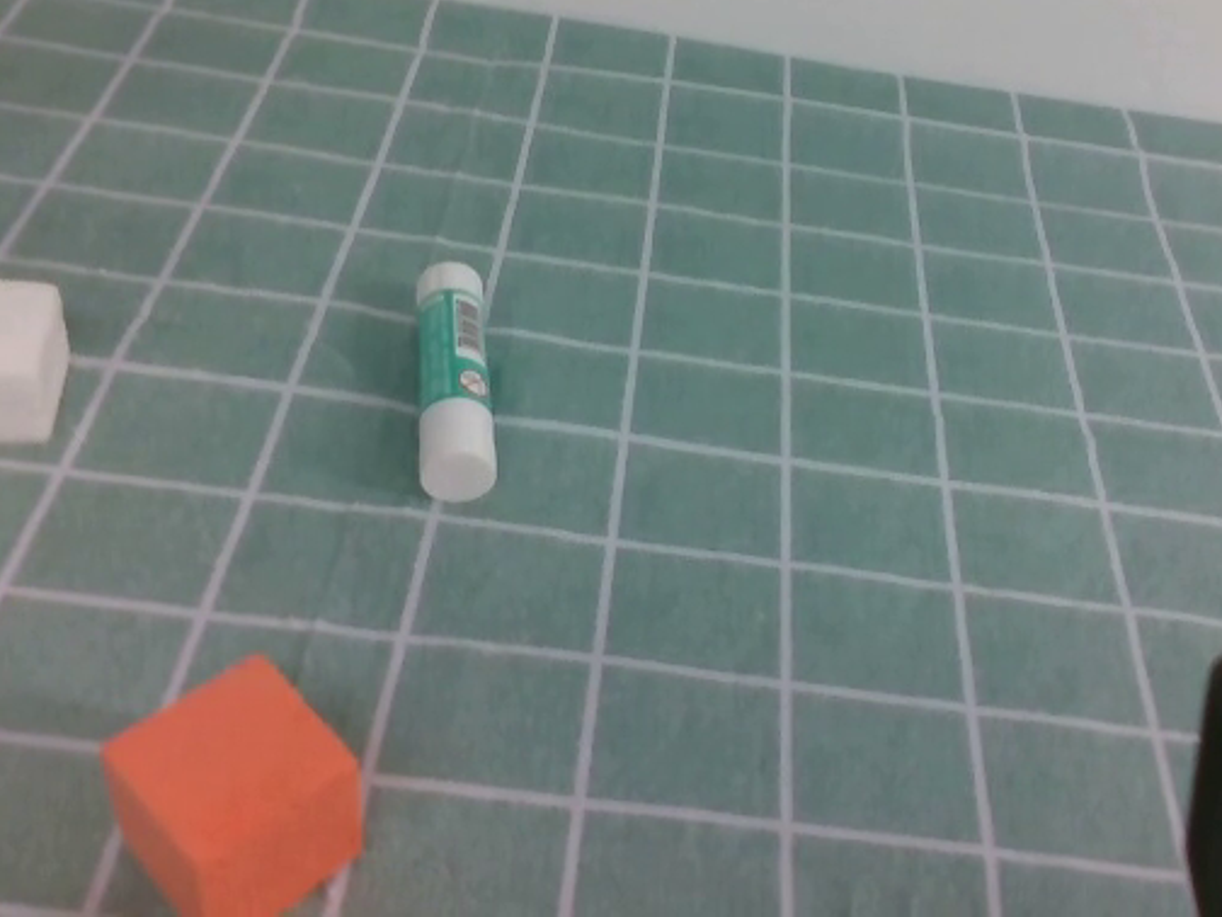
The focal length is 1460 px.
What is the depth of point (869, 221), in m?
0.55
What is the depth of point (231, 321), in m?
0.45
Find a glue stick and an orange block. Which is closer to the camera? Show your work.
Glue stick: pixel (457, 462), depth ~ 40.1 cm
Orange block: pixel (236, 794), depth ~ 29.2 cm
Depths: 29.2 < 40.1
Closer: orange block
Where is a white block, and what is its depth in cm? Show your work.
Pixel: (10, 333)
Edges: (10, 282), (10, 442)
Span in the image = 442 - 282 = 160 px
Real span ~ 4.4 cm
Depth = focal length * real span / span in the image = 1460 * 4.4 / 160 = 40.2 cm
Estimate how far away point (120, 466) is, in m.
0.40
